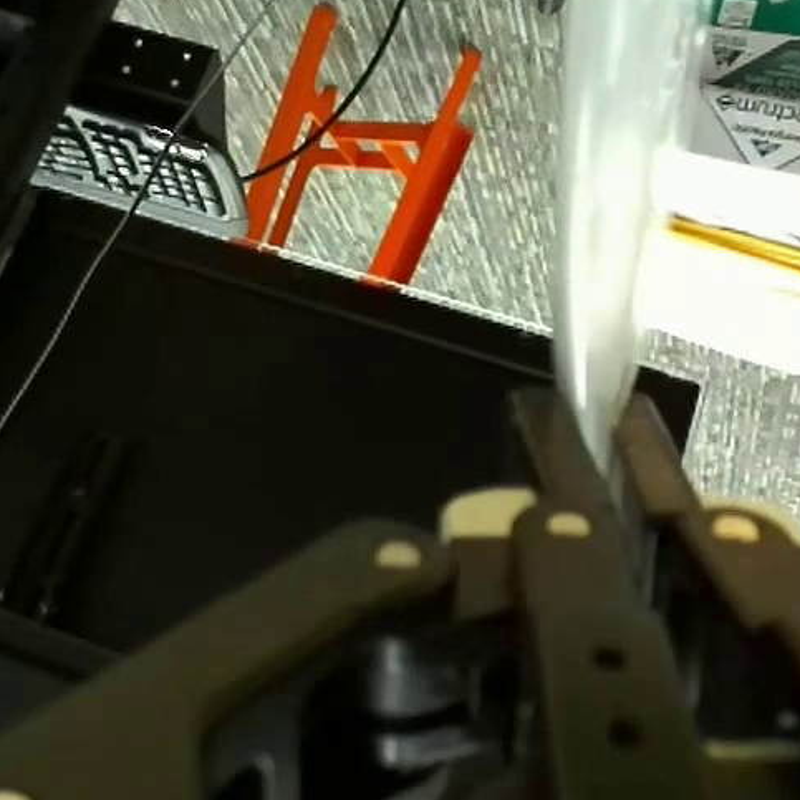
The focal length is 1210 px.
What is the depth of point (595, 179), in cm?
15.4
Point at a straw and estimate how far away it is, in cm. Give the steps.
Pixel: (628, 85)
Endpoints: (560, 109), (674, 117)
Size in the image = √((674 − 560)² + (117 − 109)²) = 114 px
Actual size ≈ 1.4 cm
Depth = focal length × actual size ÷ size in the image = 1210 × 1.4 ÷ 114 = 14.9 cm
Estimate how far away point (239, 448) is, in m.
1.002
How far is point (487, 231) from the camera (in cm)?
271.4
